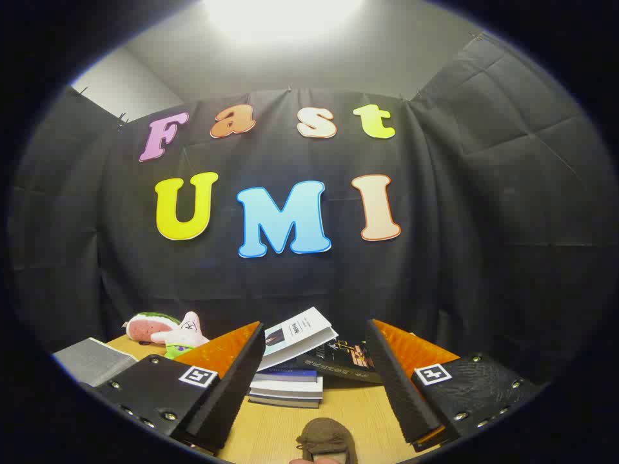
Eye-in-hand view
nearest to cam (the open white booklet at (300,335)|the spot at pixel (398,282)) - the open white booklet at (300,335)
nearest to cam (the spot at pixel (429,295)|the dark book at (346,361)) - the dark book at (346,361)
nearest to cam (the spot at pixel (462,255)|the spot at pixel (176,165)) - the spot at pixel (462,255)
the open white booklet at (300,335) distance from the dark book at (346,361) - 12.5 cm
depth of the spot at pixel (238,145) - 90.6 cm
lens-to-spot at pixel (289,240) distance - 82.6 cm
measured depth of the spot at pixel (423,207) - 89.8 cm
